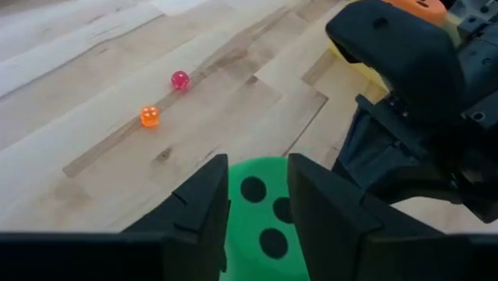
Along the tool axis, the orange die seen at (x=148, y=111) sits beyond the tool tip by 18.1 centimetres.
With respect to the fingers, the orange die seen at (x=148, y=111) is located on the left.
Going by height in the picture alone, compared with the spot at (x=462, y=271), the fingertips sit higher.
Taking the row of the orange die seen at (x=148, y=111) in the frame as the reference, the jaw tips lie below it.
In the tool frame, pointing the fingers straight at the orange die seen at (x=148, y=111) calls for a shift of 8.8 centimetres to the left and 4.8 centimetres down.
